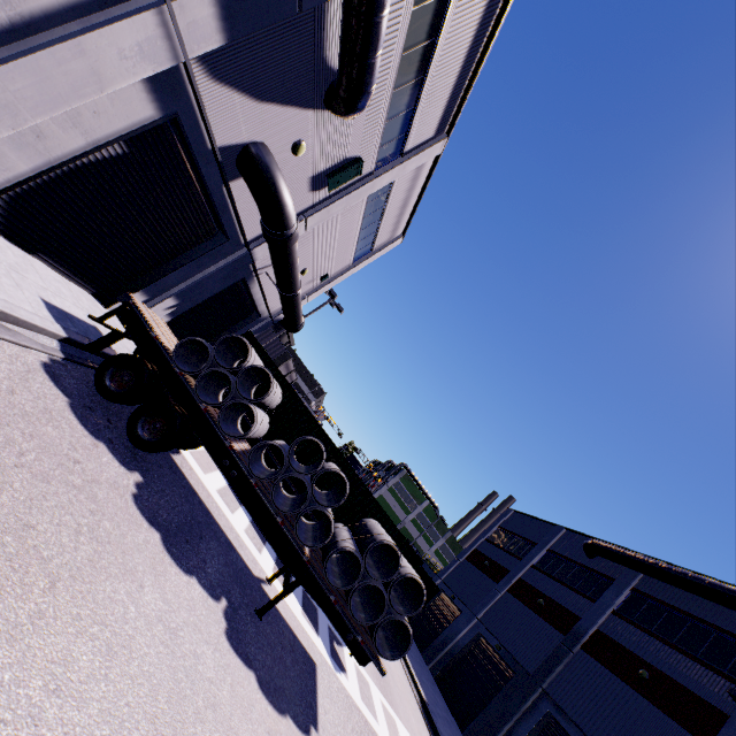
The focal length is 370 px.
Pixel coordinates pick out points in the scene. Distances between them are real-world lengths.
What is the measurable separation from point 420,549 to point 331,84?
269ft

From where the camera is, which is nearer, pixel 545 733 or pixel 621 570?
pixel 545 733

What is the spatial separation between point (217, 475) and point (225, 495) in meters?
0.86

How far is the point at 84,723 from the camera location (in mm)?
3252

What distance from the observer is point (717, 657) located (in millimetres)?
16219

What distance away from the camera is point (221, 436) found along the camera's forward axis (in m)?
8.16

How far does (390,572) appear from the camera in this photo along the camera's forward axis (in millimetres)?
8219

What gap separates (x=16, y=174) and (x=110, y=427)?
498 centimetres

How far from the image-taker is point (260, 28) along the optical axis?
7.12 m

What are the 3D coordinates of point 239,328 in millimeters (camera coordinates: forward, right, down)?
(19938, -6947, -2150)

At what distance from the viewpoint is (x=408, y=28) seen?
9.91 meters

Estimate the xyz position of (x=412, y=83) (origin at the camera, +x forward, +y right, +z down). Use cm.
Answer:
(1194, 144, -923)

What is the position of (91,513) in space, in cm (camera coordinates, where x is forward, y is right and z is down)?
(514, -387, 203)

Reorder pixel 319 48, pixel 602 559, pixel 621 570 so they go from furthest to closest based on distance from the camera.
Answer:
pixel 602 559, pixel 621 570, pixel 319 48

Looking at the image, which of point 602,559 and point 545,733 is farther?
point 602,559

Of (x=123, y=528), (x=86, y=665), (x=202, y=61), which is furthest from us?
(x=202, y=61)

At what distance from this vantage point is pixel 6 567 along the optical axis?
3539 mm

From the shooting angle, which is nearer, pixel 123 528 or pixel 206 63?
pixel 123 528

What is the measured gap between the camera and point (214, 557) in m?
7.73

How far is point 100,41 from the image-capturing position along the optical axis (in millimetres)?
5766

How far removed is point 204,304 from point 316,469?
10.9 metres

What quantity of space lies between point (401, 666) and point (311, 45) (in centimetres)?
2540

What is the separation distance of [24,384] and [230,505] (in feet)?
21.7
